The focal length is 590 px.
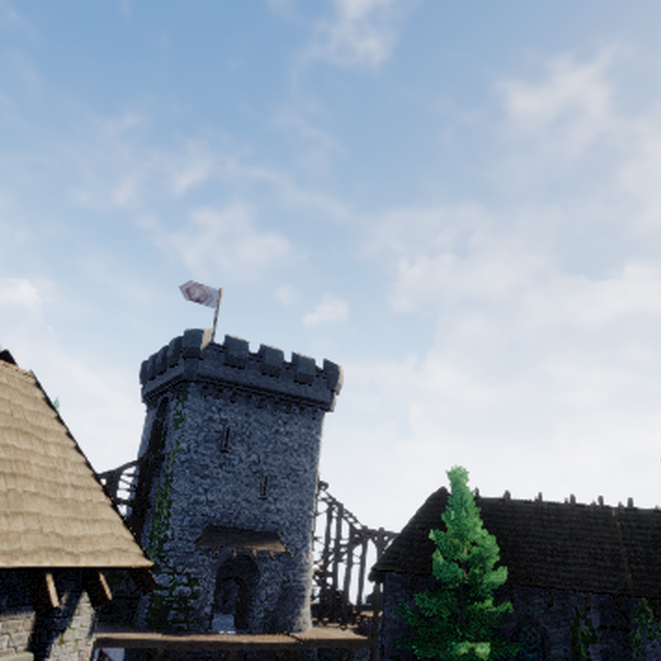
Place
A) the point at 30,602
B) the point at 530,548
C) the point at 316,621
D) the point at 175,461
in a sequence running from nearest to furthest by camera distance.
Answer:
the point at 30,602
the point at 530,548
the point at 175,461
the point at 316,621

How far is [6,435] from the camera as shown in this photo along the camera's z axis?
9771mm

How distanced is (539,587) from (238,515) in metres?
19.9

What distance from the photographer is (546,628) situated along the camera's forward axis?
22246mm

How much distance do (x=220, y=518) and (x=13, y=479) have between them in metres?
28.5

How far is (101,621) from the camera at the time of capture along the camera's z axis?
1336 inches

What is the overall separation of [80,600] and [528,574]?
58.3 ft

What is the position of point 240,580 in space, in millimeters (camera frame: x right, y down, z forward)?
(-5481, 15343, 36825)

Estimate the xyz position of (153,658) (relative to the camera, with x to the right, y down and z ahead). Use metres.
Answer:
(-9.02, 16.78, 30.92)

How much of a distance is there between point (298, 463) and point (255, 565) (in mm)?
6744

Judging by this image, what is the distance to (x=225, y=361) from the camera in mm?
38123

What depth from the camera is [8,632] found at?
8974 mm

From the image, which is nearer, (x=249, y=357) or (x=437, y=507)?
(x=437, y=507)

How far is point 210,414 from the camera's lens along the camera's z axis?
37.6 metres

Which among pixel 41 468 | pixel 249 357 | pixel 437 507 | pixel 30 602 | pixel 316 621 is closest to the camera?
pixel 30 602

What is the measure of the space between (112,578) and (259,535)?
8.55 meters

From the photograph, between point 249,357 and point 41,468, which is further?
point 249,357

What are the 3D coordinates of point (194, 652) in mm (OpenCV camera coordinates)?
(-7491, 17805, 33331)

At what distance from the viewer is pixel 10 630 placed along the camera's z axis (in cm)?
900

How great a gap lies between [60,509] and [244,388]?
28718mm

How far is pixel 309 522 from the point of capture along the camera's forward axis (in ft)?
129

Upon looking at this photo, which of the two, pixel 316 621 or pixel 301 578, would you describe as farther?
pixel 316 621

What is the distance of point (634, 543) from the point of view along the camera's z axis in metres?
23.1
